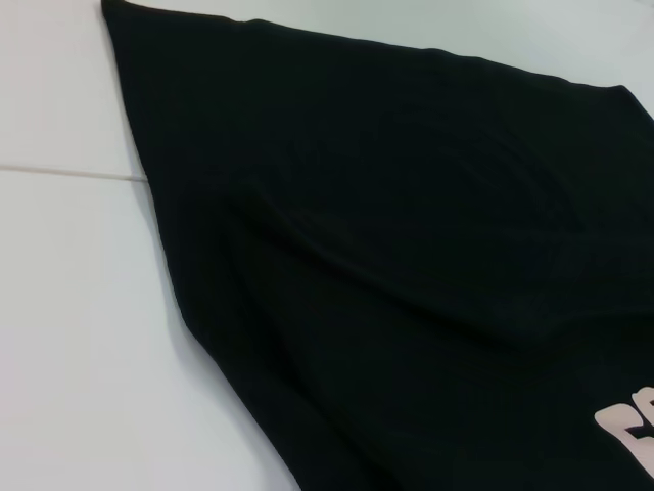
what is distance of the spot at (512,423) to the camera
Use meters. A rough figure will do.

0.28 m

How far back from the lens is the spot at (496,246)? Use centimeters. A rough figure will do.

38 cm

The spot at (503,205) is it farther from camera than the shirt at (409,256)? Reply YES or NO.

YES

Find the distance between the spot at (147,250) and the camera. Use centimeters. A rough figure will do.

28 cm

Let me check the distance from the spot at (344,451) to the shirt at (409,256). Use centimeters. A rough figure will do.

13 cm

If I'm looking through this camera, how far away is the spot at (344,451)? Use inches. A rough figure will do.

9 in

